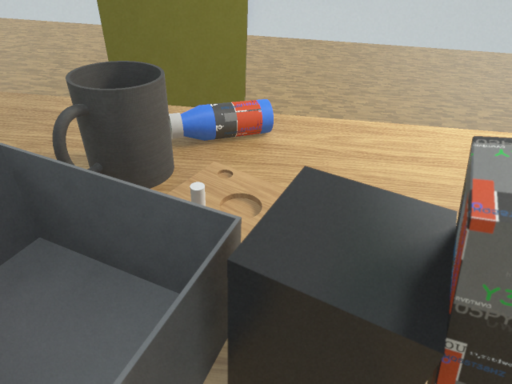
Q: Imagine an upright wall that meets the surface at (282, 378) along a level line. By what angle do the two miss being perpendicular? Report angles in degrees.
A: 90
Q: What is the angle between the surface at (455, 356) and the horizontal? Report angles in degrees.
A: 90
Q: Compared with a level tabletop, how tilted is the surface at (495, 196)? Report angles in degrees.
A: 12
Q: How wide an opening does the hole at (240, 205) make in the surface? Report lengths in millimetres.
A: 38
